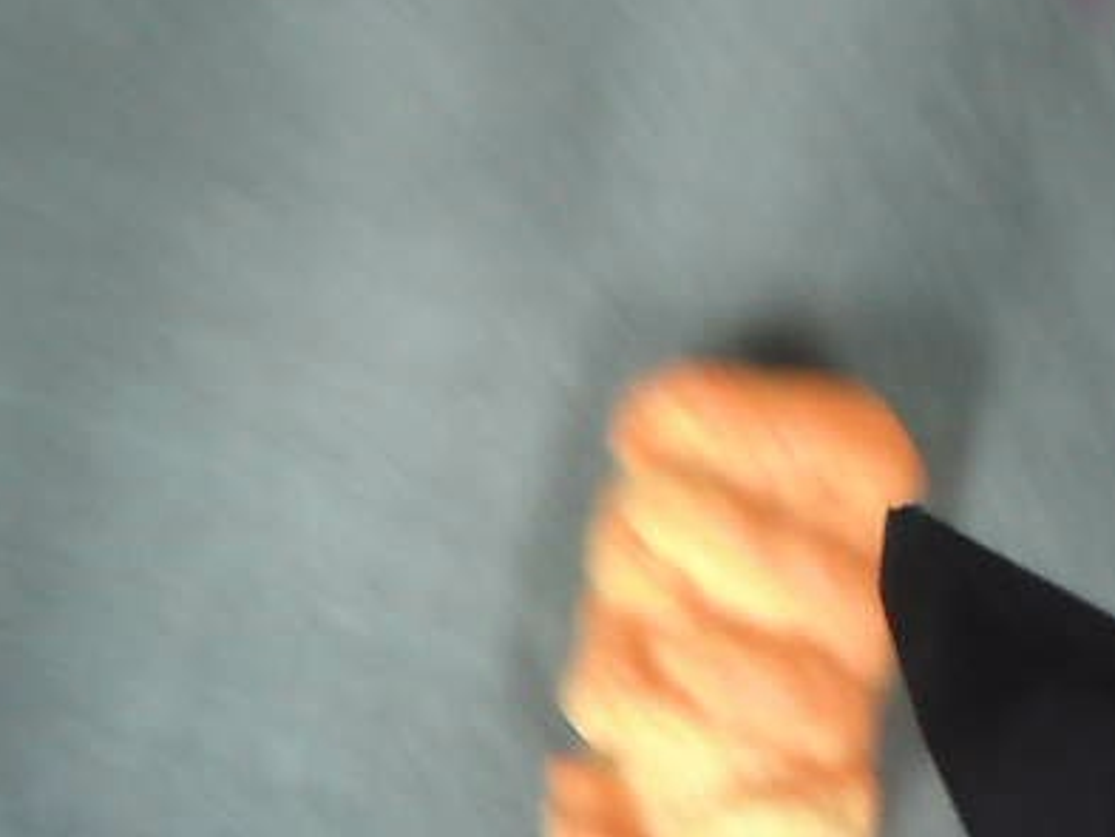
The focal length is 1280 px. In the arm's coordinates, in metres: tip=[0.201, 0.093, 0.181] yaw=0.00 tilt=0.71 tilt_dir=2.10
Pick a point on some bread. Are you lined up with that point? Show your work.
Bread: pixel (741, 634)
Going straight down, the gripper lands at: (683, 552)
Offset right in the image ≈ 0.010 m
Offset up in the image ≈ -0.014 m
Image right, in the arm's axes = (cos(yaw), sin(yaw)) = (cos(0.00), sin(0.00)) = (1.000, 0.000)
Image up, in the arm's axes = (-sin(yaw), cos(yaw)) = (0.000, 1.000)
Move = offset right × image right + offset up × image up = 0.010 × (1.000, 0.000) + (-0.014) × (0.000, 1.000) = (0.010, -0.014) m
Target = tip + move = (0.201, 0.093) + (0.010, -0.014) = (0.211, 0.079) m
Distance to move = √(0.010² + (-0.014)²) = 0.017 m
Lined up (within 0.02 m)? 0.017 < 0.02, so yes
